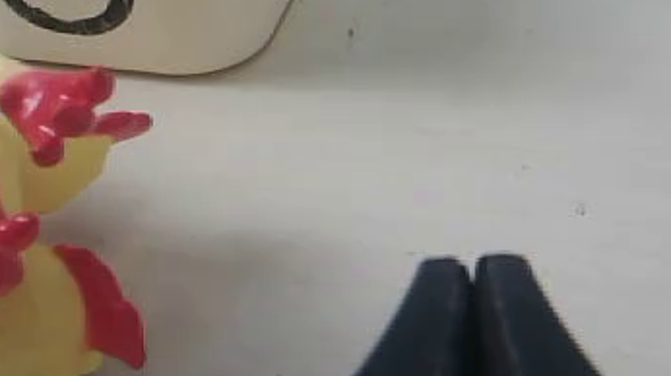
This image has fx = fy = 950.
Input: can u tell if the small rubber chicken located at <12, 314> is left or right of gripper
Output: Left
Input: Measured only along the gripper's pointing direction, how far away from the fingertips is the small rubber chicken, in millimetres?
Output: 150 mm
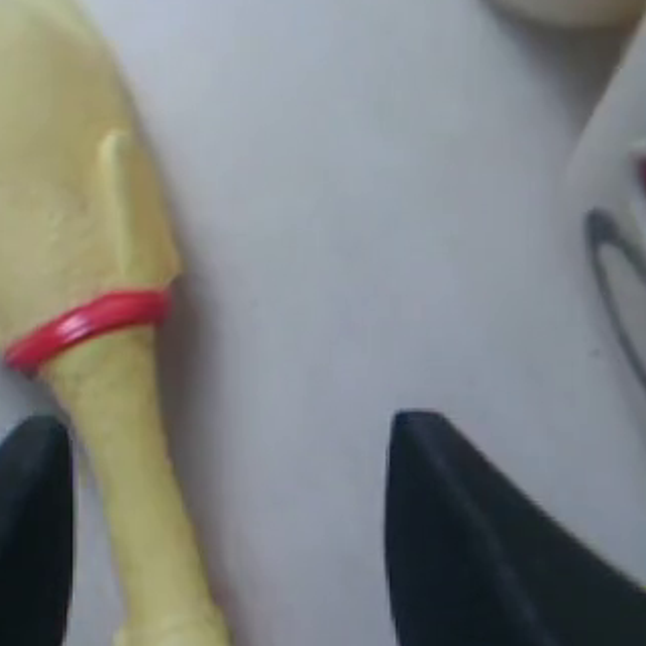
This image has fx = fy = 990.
Input: can u tell if the small rubber chicken located at <15, 166> is left or right of gripper
Output: Left
Input: Measured only along the gripper's pointing direction, how far away from the fingertips is the small rubber chicken located at <15, 166>, in millimetres?
Output: 182 mm
